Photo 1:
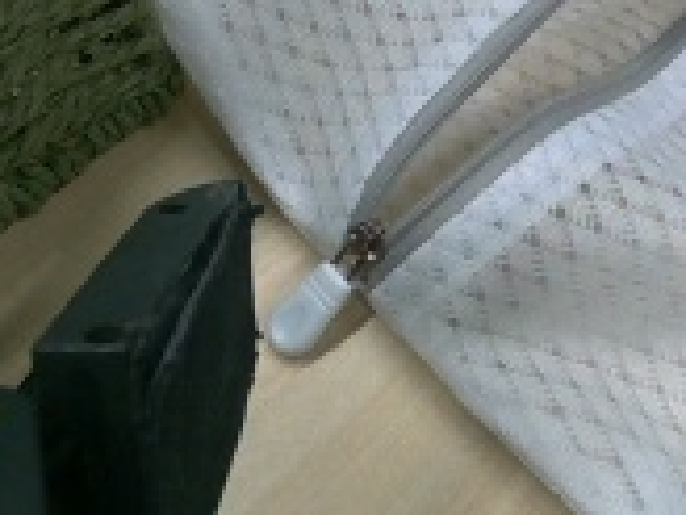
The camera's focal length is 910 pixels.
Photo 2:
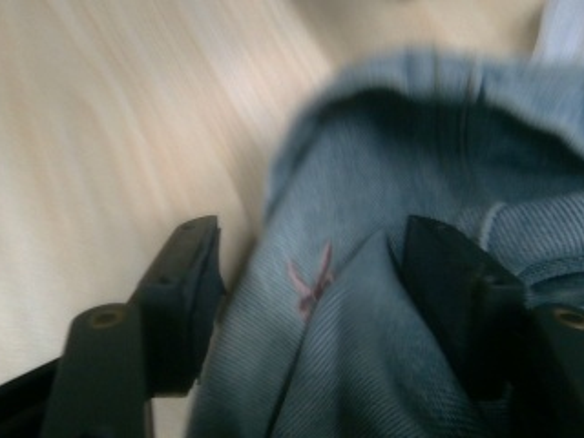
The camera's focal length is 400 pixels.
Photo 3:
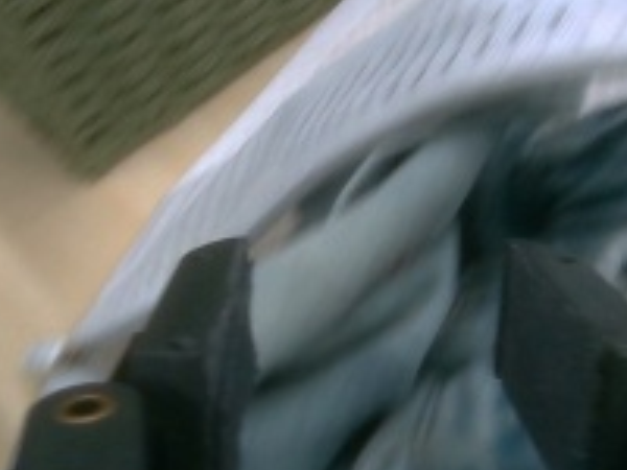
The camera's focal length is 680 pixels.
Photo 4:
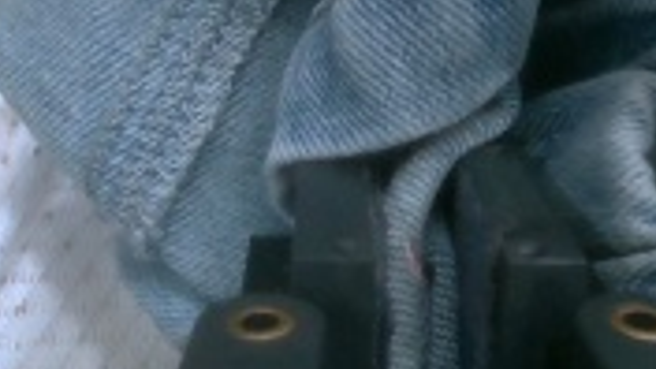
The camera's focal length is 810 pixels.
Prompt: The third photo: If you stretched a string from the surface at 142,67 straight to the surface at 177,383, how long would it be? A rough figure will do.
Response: 20 cm

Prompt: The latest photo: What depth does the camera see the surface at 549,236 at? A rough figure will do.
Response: 8 cm

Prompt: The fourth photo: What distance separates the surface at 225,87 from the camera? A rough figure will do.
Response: 9 cm

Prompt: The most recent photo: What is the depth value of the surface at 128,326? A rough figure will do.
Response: 15 cm

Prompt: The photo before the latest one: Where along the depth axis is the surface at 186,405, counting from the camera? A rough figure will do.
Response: 7 cm

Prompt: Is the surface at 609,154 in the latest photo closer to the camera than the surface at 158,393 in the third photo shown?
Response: no

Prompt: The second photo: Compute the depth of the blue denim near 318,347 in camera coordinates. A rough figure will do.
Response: 9 cm

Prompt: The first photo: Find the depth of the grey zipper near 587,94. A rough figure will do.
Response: 19 cm

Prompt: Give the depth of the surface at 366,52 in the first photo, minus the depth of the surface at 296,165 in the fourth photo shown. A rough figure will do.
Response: 10 cm

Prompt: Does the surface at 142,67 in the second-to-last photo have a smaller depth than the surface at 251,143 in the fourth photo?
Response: no

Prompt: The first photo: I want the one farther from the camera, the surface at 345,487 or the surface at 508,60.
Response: the surface at 508,60

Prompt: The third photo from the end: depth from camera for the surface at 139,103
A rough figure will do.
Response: 13 cm

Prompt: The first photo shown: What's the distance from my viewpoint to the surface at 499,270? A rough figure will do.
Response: 16 cm

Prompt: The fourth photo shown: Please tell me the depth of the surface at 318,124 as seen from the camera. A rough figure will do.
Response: 9 cm

